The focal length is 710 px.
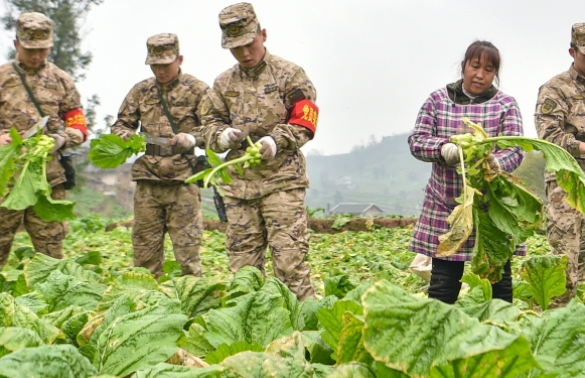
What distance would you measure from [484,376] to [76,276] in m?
1.87

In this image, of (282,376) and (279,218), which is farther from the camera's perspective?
(279,218)

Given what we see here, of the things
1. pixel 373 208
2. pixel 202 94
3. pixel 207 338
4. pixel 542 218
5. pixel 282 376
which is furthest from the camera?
pixel 373 208

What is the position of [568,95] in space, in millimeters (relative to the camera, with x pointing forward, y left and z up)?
(5813, -2281, 774)

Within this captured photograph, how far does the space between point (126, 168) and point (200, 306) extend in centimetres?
3232

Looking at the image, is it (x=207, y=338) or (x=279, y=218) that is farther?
(x=279, y=218)

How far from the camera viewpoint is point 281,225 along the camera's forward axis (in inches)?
199

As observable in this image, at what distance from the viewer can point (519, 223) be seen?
2.23 metres

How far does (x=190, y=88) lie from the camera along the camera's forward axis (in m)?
6.28

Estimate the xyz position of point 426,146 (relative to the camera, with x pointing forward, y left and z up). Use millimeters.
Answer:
(4006, -759, 240)

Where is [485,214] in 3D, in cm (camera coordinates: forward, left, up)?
(229, -63, -8)

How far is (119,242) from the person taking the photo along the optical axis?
13.2 m

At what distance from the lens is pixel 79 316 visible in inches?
57.0

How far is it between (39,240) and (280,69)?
2.37m

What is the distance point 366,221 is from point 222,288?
44.0 ft

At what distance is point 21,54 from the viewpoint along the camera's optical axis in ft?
18.9

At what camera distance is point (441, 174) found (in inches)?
167

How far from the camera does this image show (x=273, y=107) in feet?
17.1

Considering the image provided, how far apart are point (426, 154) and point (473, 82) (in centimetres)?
60

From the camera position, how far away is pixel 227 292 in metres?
1.97

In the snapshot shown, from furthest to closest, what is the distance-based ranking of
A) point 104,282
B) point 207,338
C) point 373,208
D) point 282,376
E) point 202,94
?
point 373,208, point 202,94, point 104,282, point 207,338, point 282,376

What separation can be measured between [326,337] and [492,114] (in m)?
3.15

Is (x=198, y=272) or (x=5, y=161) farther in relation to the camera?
(x=198, y=272)
